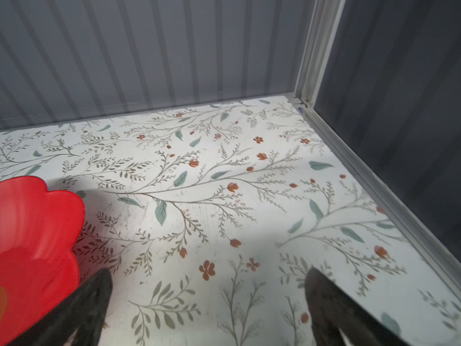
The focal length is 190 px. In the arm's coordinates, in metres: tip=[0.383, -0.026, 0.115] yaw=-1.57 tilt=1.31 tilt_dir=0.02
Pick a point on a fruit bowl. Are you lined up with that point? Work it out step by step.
Fruit bowl: at (12, 227)
Where the gripper would land if lowered vertically: (214, 329)
Offset right in the picture ≈ -0.233 m
Offset up in the picture ≈ 0.091 m
Picture right, in the arm's axes = (cos(yaw), sin(yaw)) = (cos(-1.57), sin(-1.57)) = (0.001, -1.000)
Picture up, in the arm's axes = (-sin(yaw), cos(yaw)) = (1.000, 0.001)
Move = offset right × picture right + offset up × picture up = -0.233 × (0.001, -1.000) + 0.091 × (1.000, 0.001) = (0.091, 0.233) m
Target = tip + move = (0.383, -0.026) + (0.091, 0.233) = (0.474, 0.207) m
Length of the move = √(0.091² + 0.233²) = 0.250 m
Lined up (within 0.02 m)? 0.250 ≥ 0.02, so no
